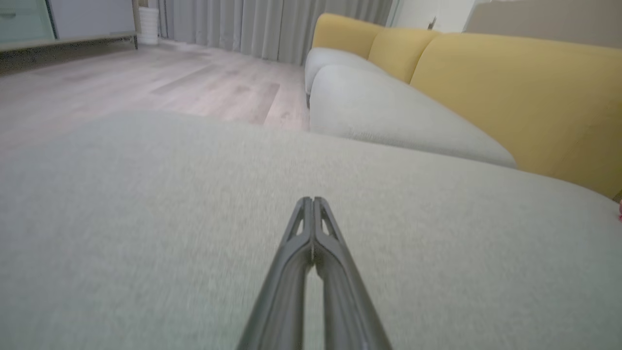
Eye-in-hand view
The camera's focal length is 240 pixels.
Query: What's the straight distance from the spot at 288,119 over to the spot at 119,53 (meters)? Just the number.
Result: 1.86
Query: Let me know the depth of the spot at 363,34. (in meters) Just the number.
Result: 2.43
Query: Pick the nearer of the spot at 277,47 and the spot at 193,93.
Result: spot at 193,93
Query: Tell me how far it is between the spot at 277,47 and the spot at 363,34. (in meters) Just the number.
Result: 1.37
